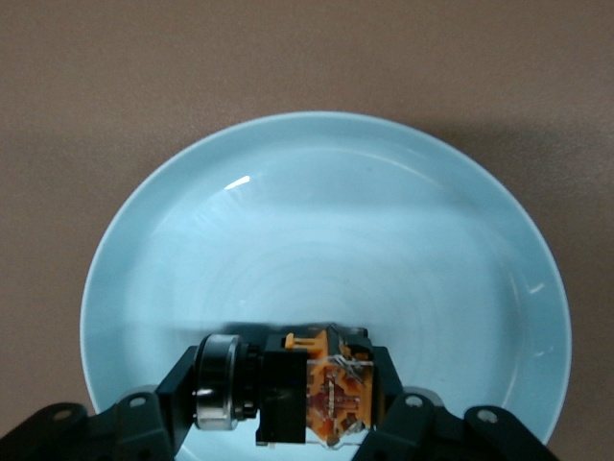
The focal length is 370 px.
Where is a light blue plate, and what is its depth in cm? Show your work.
Pixel: (350, 220)
Edge pixels: (96, 252), (561, 285)
Size in pixels = sqrt((561 - 96)^2 + (285 - 252)^2) = 466 px
Real size: about 16.8 cm
Depth = focal length * real size / size in pixels = 370 * 16.8 / 466 = 13.3 cm
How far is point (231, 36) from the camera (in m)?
0.138
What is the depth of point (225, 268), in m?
0.151
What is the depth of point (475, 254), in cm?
14.2
